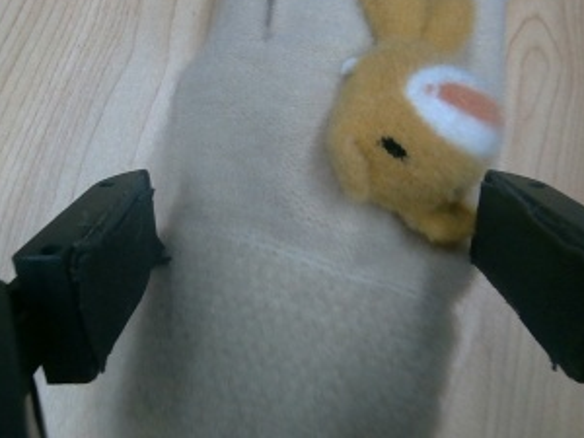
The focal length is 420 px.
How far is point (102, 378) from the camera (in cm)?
11.9
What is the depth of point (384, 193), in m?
0.091
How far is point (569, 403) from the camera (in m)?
0.123
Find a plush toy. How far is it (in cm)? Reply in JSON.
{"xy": [415, 119], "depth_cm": 8.4}
